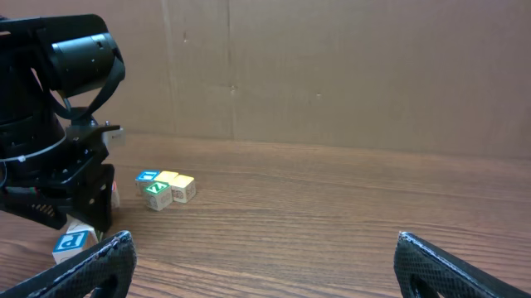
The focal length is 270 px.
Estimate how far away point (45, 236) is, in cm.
35.6
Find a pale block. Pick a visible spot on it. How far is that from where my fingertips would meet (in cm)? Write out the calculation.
Where the fingertips would meet: at (262, 246), depth: about 9.5 cm
Pale block: at (158, 191), depth: about 39.8 cm
Ahead = object depth - fingertip depth = 39.8 - 9.5 = 30.3 cm
Right of the fingertips: about -15.6 cm
Down from the fingertips: about 3.0 cm
Total distance = sqrt(ahead^2 + right^2 + down^2) = sqrt(30.3^2 + (-15.6)^2 + 3.0^2) = 34.2 cm
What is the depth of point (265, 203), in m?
0.424
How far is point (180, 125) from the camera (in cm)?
65.8
